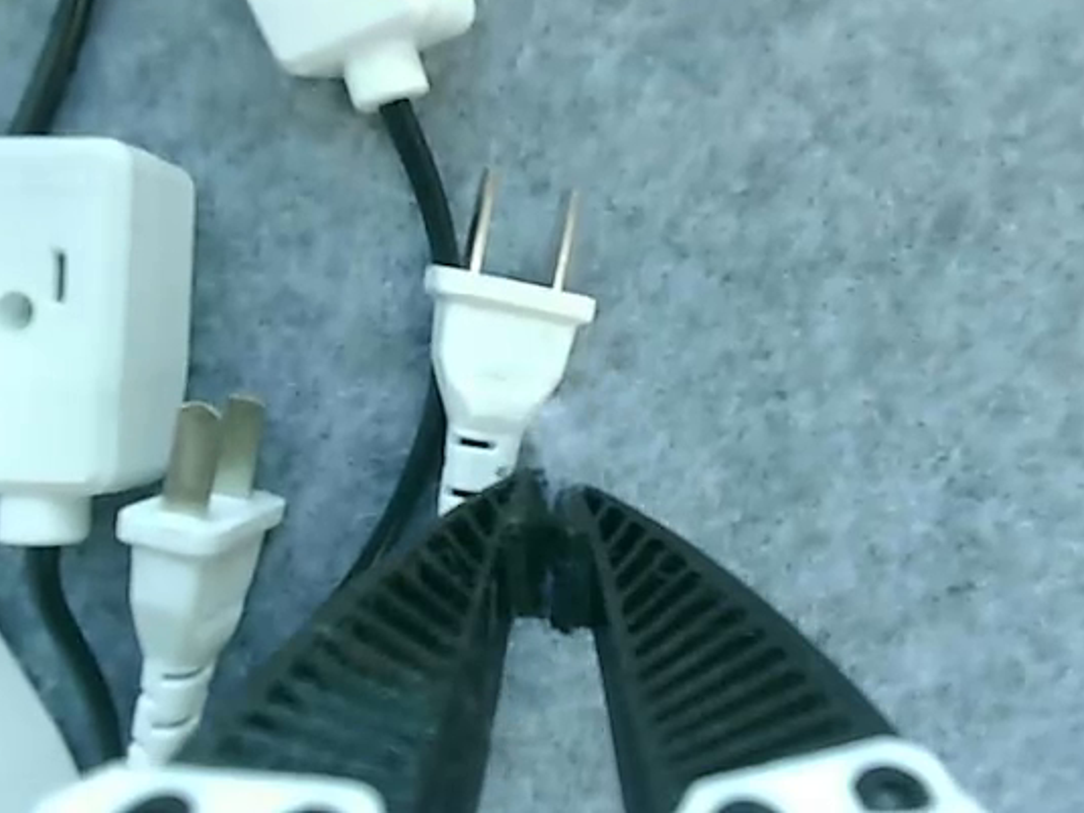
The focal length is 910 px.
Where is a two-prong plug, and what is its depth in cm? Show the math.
Location: (195, 534)
Endpoints: (133, 557), (244, 602)
Size in the image = √((244 - 133)² + (602 - 557)²) = 120 px
True size ≈ 1.7 cm
Depth = focal length × true size / size in the image = 910 × 1.7 / 120 = 12.9 cm
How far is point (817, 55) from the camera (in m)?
0.14
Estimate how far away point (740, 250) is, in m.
0.14
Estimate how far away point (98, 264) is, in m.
0.12
